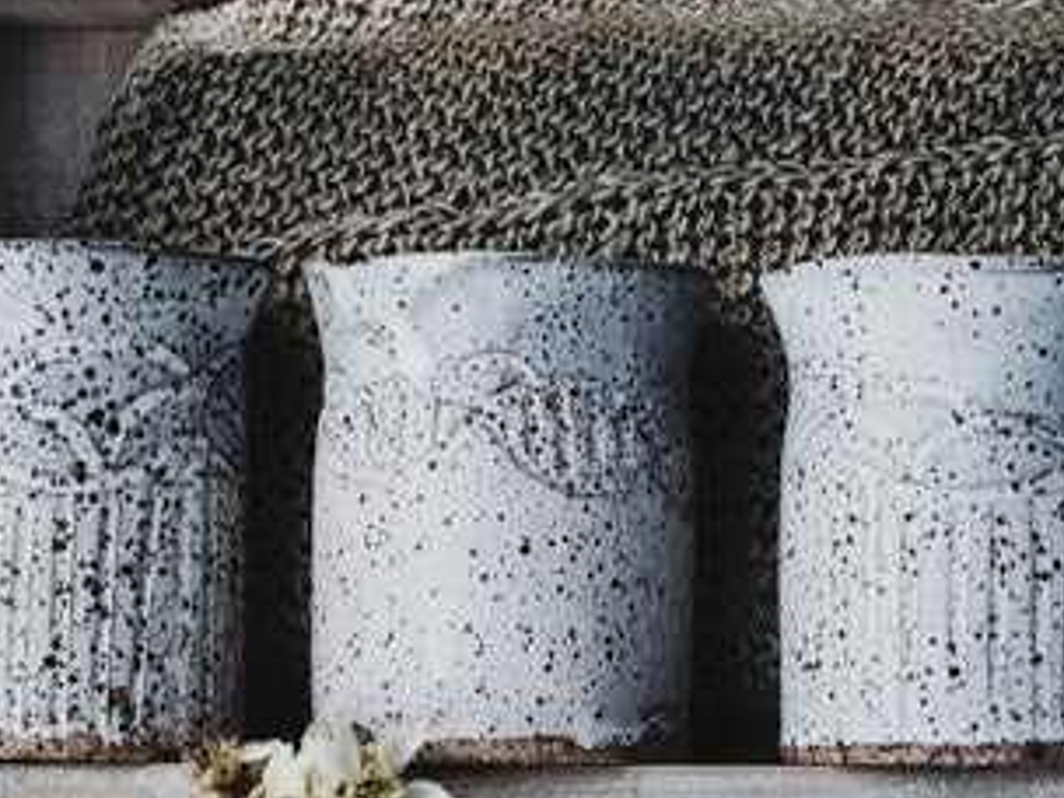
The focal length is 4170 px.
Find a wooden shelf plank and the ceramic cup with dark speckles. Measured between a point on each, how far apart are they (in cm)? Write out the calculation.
Wooden shelf plank: at (803, 789), depth: about 81.9 cm
Ceramic cup with dark speckles: at (50, 498), depth: about 81.0 cm
Difference across the image: about 15.7 cm
Depth difference = 81.9 - 81.0 = 0.9 cm
Total distance = sqrt(difference across the image^2 + depth difference^2) = sqrt(15.7^2 + 0.9^2) = 15.7 cm
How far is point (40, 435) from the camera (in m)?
0.810
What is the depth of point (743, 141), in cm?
86.2
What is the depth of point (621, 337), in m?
0.814
